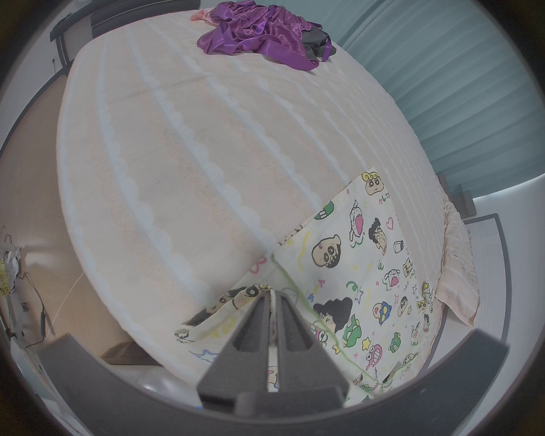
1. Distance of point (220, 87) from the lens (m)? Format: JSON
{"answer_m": 0.160}
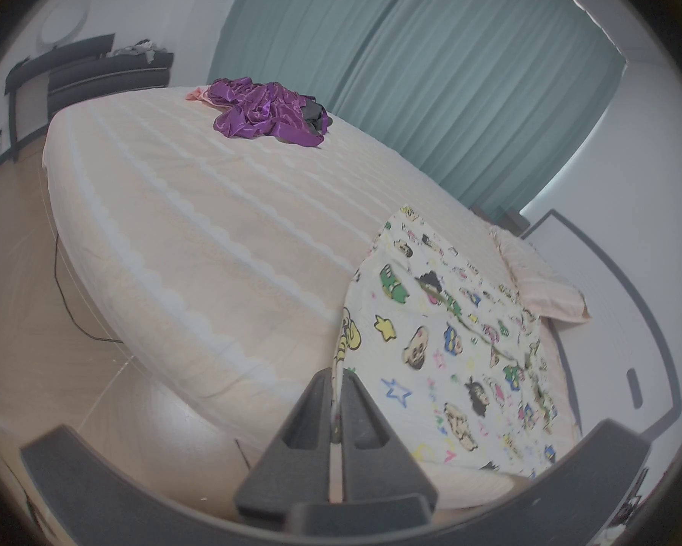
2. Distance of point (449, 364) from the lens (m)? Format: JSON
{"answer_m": 0.188}
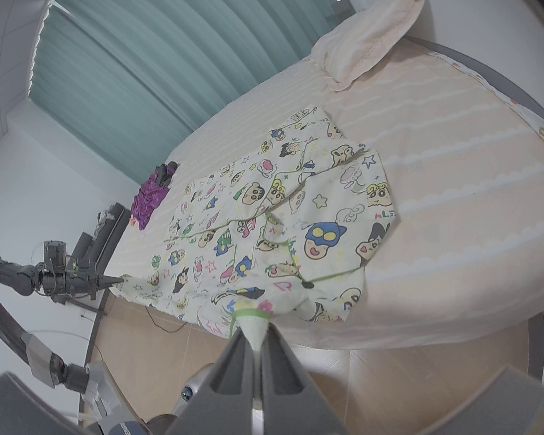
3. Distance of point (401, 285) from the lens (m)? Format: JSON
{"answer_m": 0.161}
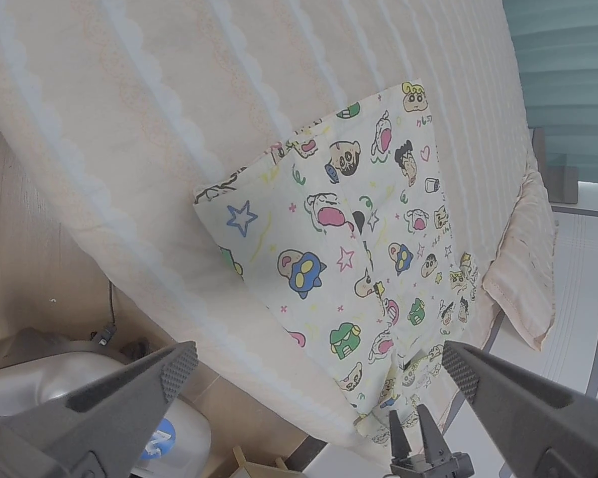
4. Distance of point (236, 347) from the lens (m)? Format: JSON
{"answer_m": 0.232}
